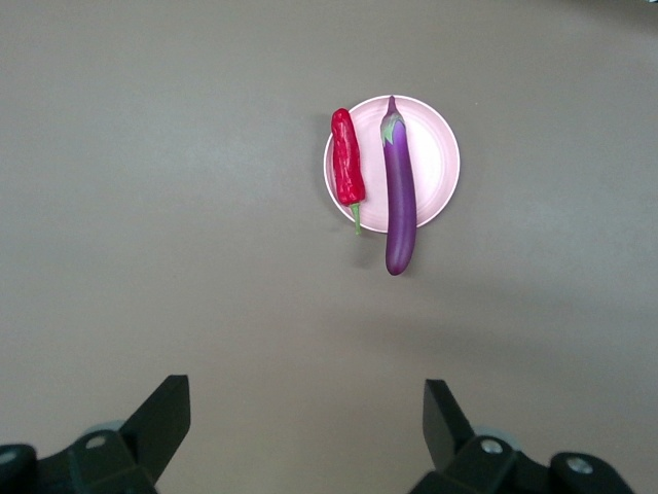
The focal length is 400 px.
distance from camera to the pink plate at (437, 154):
0.593 metres
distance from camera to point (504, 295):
0.620 metres
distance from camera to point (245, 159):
0.615 metres
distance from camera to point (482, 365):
0.632 metres
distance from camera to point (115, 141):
0.619 metres
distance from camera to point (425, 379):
0.637 metres
